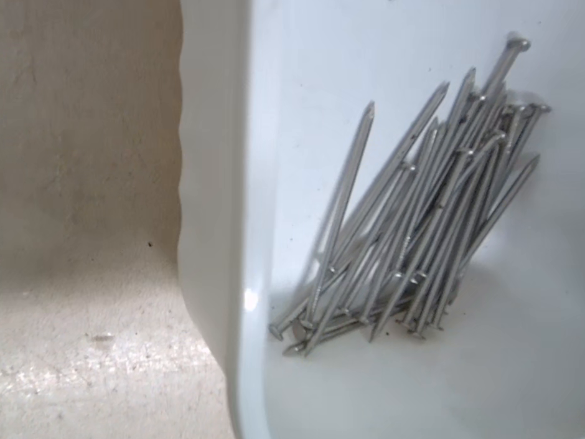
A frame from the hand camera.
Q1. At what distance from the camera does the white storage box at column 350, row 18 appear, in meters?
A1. Somewhere near 0.162 m.

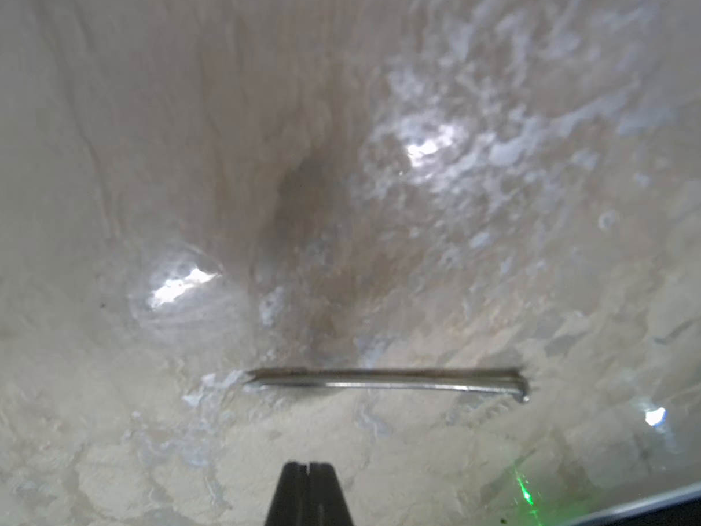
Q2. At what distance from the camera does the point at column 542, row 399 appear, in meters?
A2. Somewhere near 0.120 m.

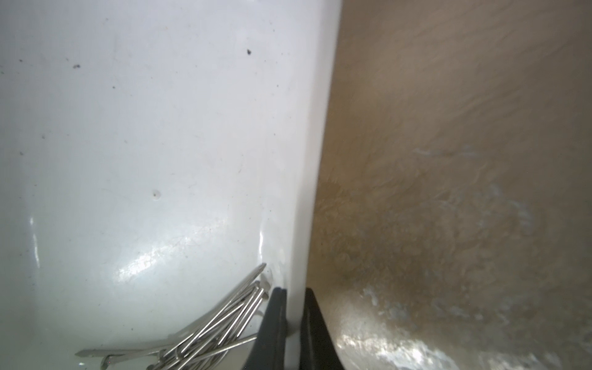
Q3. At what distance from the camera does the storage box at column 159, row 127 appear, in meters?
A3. Somewhere near 0.127 m.

